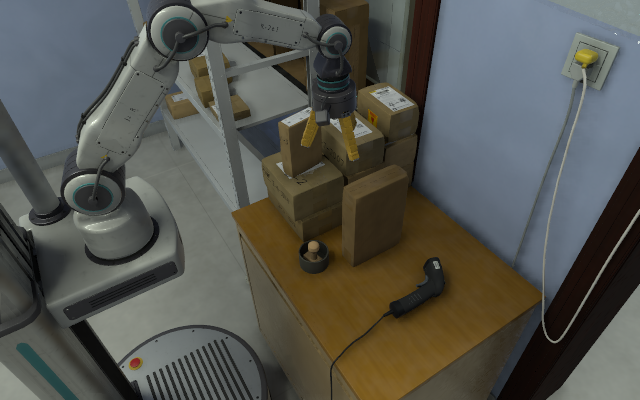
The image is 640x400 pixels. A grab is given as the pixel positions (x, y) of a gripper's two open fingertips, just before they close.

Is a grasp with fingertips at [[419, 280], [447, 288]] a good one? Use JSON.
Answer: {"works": true}

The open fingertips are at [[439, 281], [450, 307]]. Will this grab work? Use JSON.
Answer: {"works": false, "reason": "finger_hits_object"}

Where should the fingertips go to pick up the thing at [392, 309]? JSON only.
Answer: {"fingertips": [[407, 288], [436, 307]]}

